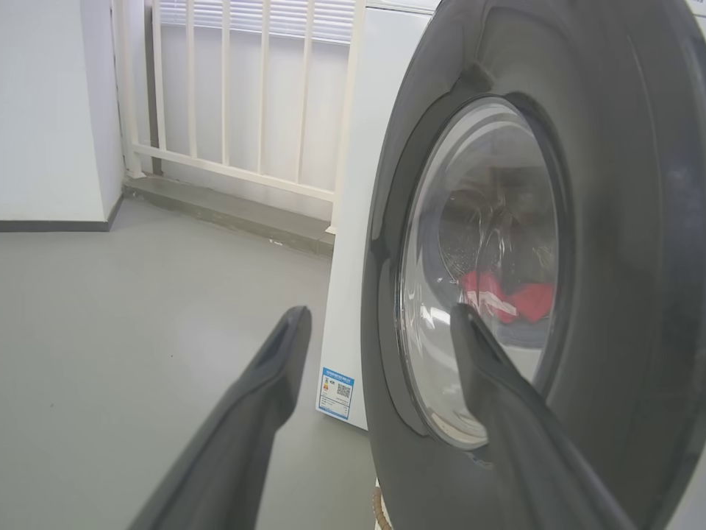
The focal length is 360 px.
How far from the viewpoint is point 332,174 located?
1.38 meters

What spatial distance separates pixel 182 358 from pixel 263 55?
1037 mm

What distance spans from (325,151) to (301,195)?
10.51 inches

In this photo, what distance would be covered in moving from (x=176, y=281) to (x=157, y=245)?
1.057ft

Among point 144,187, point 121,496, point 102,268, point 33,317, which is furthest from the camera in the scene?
point 144,187

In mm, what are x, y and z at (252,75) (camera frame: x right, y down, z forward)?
(-367, -696, 1318)

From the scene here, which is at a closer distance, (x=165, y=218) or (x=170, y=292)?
(x=170, y=292)

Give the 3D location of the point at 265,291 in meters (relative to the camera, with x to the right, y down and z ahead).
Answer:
(-0.275, 0.086, 1.163)

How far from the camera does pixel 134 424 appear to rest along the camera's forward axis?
0.68m

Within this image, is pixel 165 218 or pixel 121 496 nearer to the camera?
pixel 121 496

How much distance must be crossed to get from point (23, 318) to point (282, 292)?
2.121ft

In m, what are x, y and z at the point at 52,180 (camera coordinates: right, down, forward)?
(-1.085, -0.305, 1.327)

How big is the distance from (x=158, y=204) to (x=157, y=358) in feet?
3.46

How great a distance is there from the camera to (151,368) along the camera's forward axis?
0.82m

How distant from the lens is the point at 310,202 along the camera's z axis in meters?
1.54

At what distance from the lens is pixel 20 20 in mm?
1096

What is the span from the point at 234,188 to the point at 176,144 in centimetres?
29.5

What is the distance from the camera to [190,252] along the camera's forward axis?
53.91 inches

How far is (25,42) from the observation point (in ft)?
3.69

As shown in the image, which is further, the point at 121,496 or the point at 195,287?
the point at 195,287

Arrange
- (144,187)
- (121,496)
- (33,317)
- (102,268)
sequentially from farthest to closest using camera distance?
(144,187)
(102,268)
(33,317)
(121,496)

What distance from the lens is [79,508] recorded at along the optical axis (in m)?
0.53

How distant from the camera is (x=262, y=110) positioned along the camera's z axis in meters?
1.35
